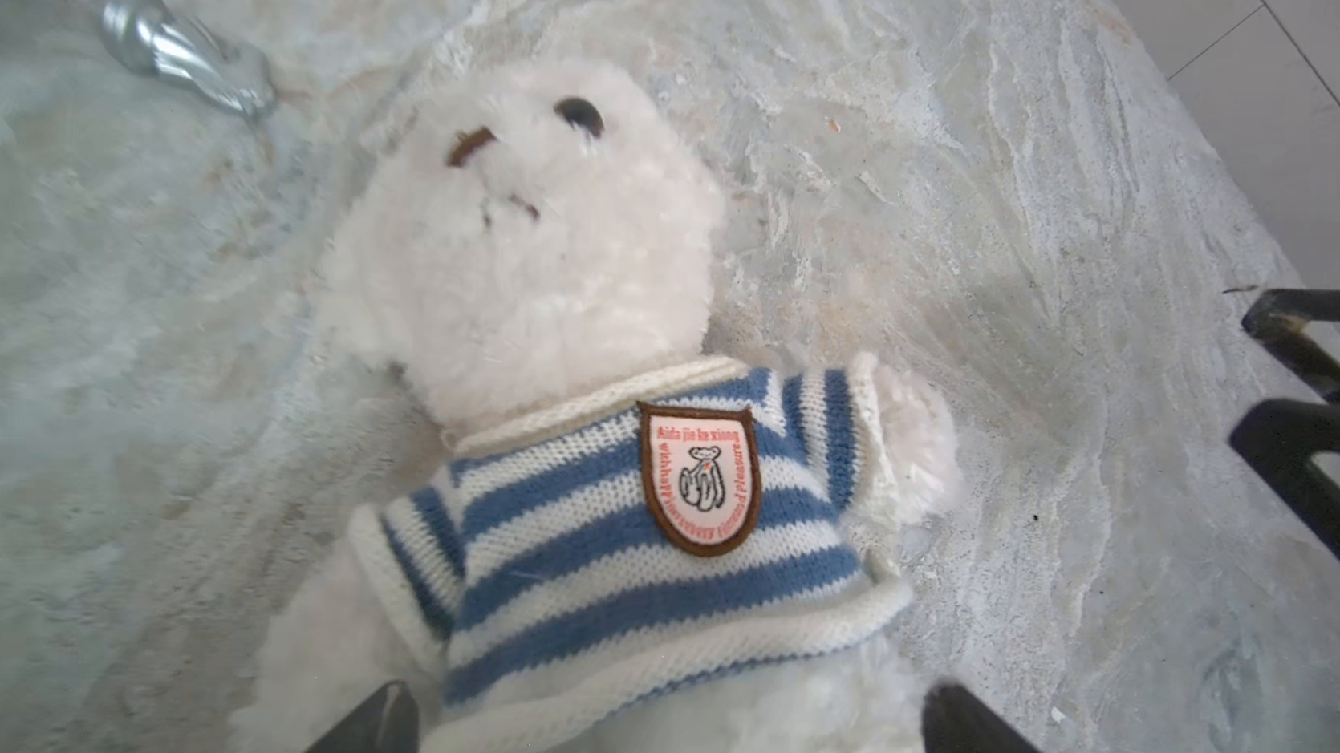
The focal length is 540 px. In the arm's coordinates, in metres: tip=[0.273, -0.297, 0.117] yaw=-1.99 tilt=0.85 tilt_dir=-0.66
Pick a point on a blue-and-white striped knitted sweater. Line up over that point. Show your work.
Blue-and-white striped knitted sweater: at (542, 594)
Where the gripper would land: (581, 659)
Error right in the image ≈ -0.020 m
Error up in the image ≈ 0.020 m
Image right, in the arm's axes = (cos(yaw), sin(yaw)) = (cos(-1.99), sin(-1.99)) = (-0.407, -0.913)
Image up, in the arm's axes = (-sin(yaw), cos(yaw)) = (0.913, -0.407)
Move = error right × image right + error up × image up = -0.020 × (-0.407, -0.913) + 0.020 × (0.913, -0.407) = (0.026, 0.010) m
Goal = tip + move = (0.273, -0.297) + (0.026, 0.010) = (0.299, -0.287) m
Distance to move = √(0.026² + 0.010²) = 0.028 m
Lined up before the move (within 0.02 m)? 0.028 ≥ 0.02, so no
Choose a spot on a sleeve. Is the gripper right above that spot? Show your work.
Sleeve: at (830, 406)
Where the gripper would land: (581, 659)
Error right in the image ≈ 0.061 m
Error up in the image ≈ 0.068 m
Image right, in the arm's axes = (cos(yaw), sin(yaw)) = (cos(-1.99), sin(-1.99)) = (-0.407, -0.913)
Image up, in the arm's axes = (-sin(yaw), cos(yaw)) = (0.913, -0.407)
Move = error right × image right + error up × image up = 0.061 × (-0.407, -0.913) + 0.068 × (0.913, -0.407) = (0.037, -0.083) m
Goal = tip + move = (0.273, -0.297) + (0.037, -0.083) = (0.310, -0.380) m
Distance to move = √(0.037² + (-0.083)²) = 0.091 m
Lined up (within 0.02 m)? 0.091 ≥ 0.02, so no
